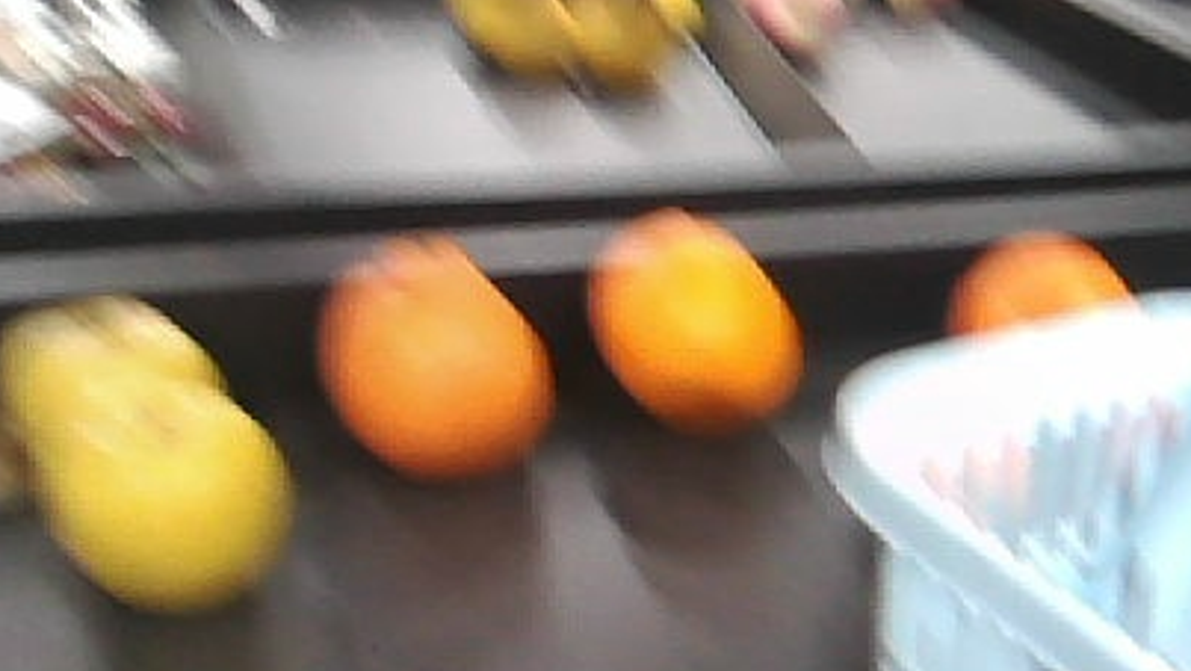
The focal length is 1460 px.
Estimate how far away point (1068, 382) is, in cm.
47.6
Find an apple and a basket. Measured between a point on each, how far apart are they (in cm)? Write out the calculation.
Apple: at (166, 486), depth ≈ 55.2 cm
Basket: at (1151, 503), depth ≈ 52.5 cm
Gap across the image ≈ 36.4 cm
Depth gap = 55.2 − 52.5 = 2.7 cm
Straight-line distance = √(gap across the image² + depth gap²) = √(36.4² + 2.7²) = 36.5 cm
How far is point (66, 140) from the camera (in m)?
0.973
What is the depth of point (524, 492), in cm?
67.8
